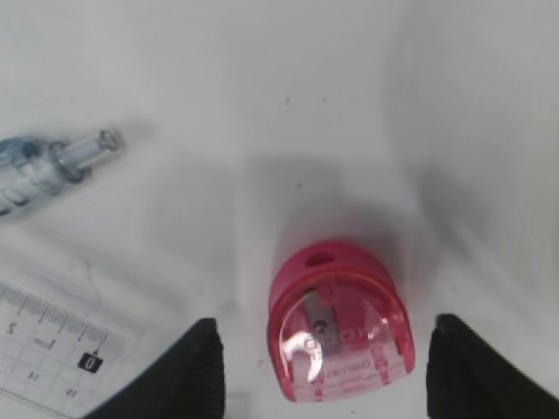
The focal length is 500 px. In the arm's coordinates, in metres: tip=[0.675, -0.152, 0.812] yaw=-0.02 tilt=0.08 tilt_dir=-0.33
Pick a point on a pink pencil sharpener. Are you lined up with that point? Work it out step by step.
Pink pencil sharpener: pixel (339, 327)
Spot straight below the gripper: (323, 326)
Error right in the image ~ 0.004 m
Error up in the image ~ -0.001 m
Image right, in the arm's axes = (cos(yaw), sin(yaw)) = (cos(-0.02), sin(-0.02)) = (1.000, -0.020)
Image up, in the arm's axes = (-sin(yaw), cos(yaw)) = (0.020, 1.000)
Move = error right * image right + error up * image up = 0.004 * (1.000, -0.020) + (-0.001) * (0.020, 1.000) = (0.004, -0.001) m
Target = tip + move = (0.675, -0.152) + (0.004, -0.001) = (0.679, -0.153) m
Length of the move = sqrt(0.004**2 + (-0.001)**2) = 0.004 m
Lined up (within 0.02 m)? 0.004 < 0.02, so yes
